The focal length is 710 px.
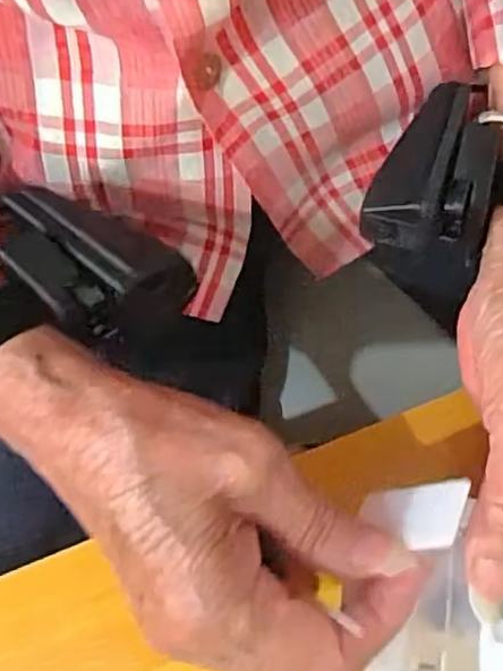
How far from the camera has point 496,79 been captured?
0.877 ft

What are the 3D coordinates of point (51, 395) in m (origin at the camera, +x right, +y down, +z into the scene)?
(-0.059, 0.017, 0.229)

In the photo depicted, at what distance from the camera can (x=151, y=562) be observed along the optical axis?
0.686 ft

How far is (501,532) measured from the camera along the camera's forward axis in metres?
0.21

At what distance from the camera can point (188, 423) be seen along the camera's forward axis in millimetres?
221

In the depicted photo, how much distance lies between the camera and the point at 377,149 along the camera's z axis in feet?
1.09

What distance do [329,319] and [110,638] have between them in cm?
20.4

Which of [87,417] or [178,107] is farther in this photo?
[178,107]

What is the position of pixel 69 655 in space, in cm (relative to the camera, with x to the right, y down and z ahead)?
(-6.7, 12.2, 29.5)

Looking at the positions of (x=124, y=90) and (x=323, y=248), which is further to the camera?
(x=323, y=248)

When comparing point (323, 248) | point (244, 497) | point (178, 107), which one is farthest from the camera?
point (323, 248)

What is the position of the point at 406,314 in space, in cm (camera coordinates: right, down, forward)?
(9.2, -1.3, 40.8)

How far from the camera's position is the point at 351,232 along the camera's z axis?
1.194 feet

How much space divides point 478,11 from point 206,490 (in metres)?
0.21

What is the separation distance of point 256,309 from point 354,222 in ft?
0.28

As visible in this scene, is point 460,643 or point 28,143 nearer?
point 460,643

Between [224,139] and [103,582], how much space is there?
179 mm

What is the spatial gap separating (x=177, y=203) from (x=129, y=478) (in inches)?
5.38

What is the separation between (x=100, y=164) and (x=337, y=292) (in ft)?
0.58

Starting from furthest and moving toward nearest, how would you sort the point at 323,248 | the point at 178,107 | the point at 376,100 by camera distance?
1. the point at 323,248
2. the point at 376,100
3. the point at 178,107

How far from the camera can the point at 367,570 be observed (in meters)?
0.22

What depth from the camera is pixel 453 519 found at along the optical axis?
8.48 inches

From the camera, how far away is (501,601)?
218mm
